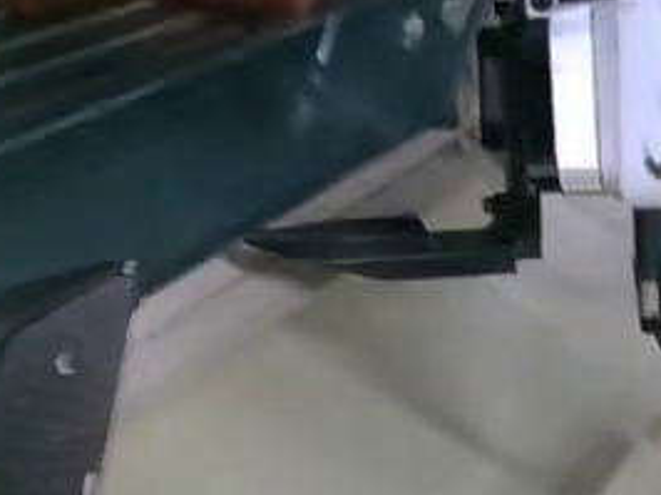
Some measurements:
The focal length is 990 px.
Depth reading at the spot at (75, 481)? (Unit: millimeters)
86
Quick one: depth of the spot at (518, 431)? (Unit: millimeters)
321
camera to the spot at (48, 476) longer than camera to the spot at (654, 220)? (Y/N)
N
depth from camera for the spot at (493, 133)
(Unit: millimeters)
272
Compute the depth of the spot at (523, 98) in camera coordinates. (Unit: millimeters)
259
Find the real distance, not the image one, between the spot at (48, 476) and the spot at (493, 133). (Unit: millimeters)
210
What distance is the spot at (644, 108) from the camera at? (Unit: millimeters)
239
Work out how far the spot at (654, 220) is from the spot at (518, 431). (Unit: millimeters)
101
